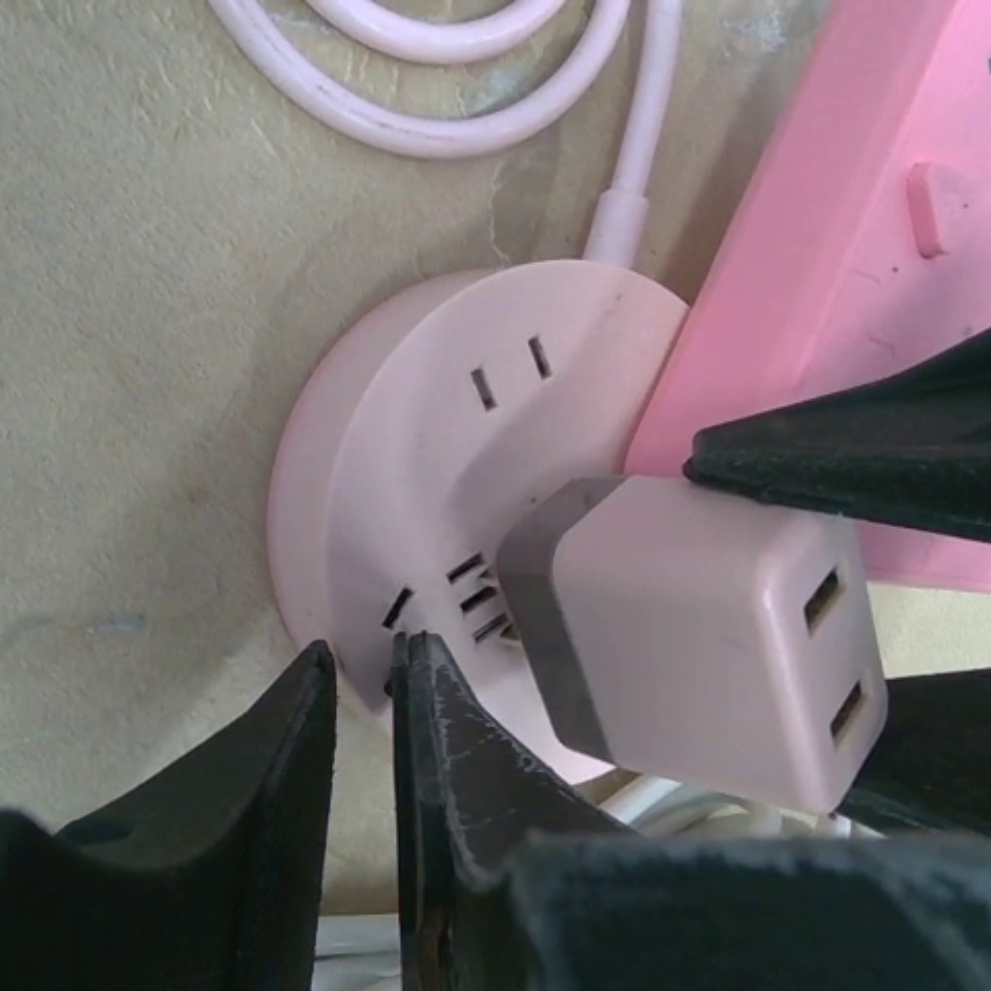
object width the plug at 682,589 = 5.3 centimetres
